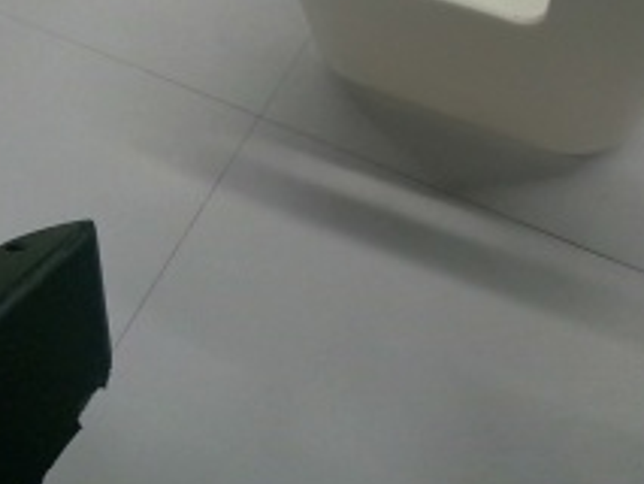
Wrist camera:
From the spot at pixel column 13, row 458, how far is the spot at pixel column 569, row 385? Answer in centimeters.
My estimate is 11.6 cm.
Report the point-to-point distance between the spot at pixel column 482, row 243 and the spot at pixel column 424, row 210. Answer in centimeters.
1.7 cm or so.
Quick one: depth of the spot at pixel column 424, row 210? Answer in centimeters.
About 16.7 cm from the camera.
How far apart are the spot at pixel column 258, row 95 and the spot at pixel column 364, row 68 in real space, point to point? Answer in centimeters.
~3.7 cm
